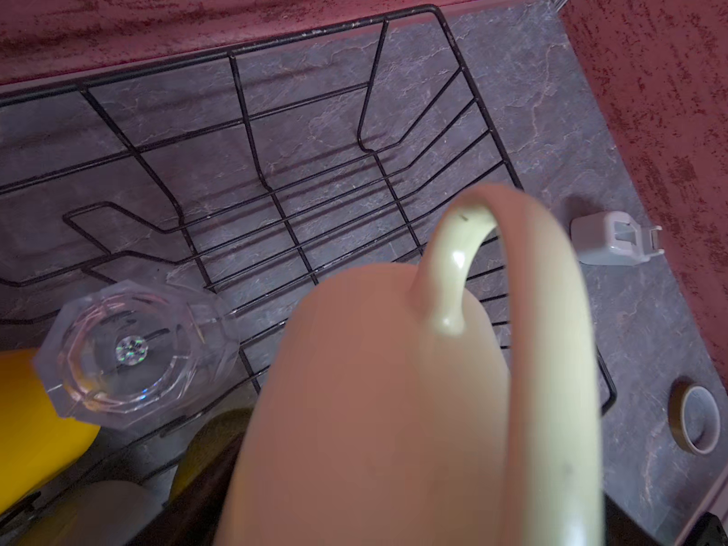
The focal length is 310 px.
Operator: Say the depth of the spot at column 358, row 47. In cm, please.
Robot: ~35 centimeters
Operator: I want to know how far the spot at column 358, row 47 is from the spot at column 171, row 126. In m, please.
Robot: ~0.21 meters
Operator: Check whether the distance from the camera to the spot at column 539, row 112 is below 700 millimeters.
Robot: yes
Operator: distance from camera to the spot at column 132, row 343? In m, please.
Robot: ~0.16 meters
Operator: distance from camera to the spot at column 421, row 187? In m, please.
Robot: ~0.34 meters
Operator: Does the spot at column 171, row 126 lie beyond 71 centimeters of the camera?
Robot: no
